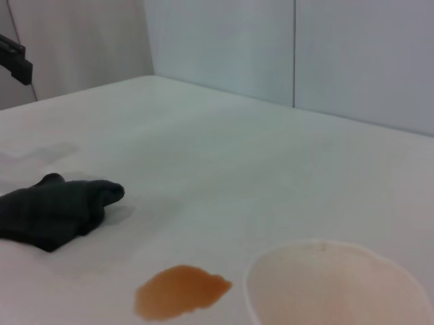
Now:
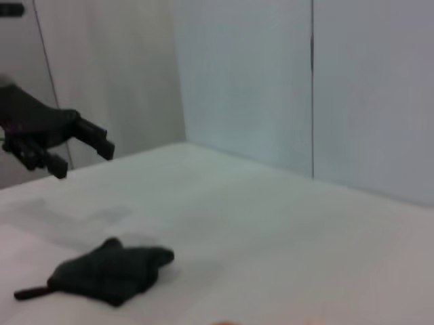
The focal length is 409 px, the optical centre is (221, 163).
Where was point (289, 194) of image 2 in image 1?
[265, 125]
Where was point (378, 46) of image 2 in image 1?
out of view
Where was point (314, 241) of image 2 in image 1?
[292, 174]
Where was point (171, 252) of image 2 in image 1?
[120, 187]
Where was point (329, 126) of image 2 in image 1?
[312, 45]
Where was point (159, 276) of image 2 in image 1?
[105, 216]
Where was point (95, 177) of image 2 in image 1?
[46, 109]
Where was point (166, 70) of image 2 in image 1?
out of view
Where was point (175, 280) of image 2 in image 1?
[125, 220]
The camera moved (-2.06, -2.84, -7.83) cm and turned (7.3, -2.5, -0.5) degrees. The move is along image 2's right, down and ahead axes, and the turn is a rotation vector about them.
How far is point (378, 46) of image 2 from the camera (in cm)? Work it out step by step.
Match in image 1: out of view, so can't triangulate
Estimated depth ≈ 54.4 cm
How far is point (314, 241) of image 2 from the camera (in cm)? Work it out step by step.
Match in image 1: (292, 174)
Lens distortion: small
Without the rotation = (292, 174) rotated by (-7.3, 2.5, 0.5) degrees = (311, 228)
Disparity in y = 228 − 241 = -13 px
Pixels from centre = 228 − 163 = 65 px
Depth = (focal length × move down − pixels from centre × move ahead) ÷ disparity = (409 × (-2.84) − 65 × (-7.83)) ÷ (-13) = (-1161.56 − (-508.95)) ÷ (-13) = -652.61 ÷ (-13) = 50.2 cm
